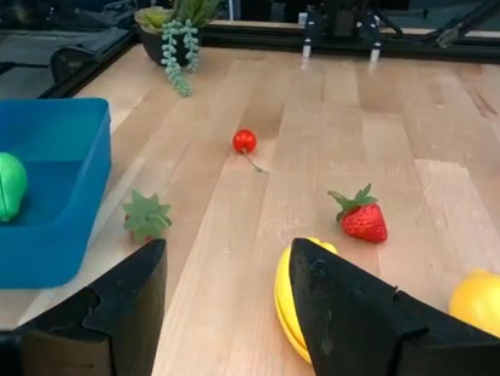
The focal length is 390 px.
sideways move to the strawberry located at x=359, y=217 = Right: 11.5 cm.
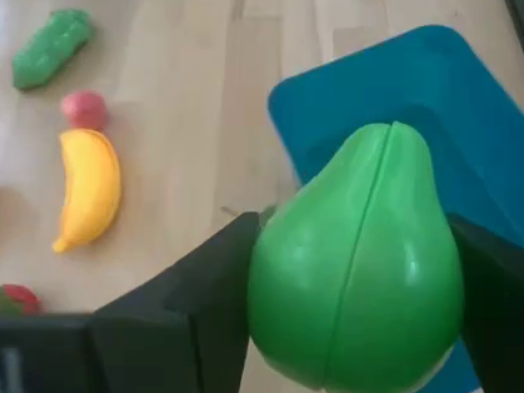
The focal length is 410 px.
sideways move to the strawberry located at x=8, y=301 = Left: 19.3 cm.
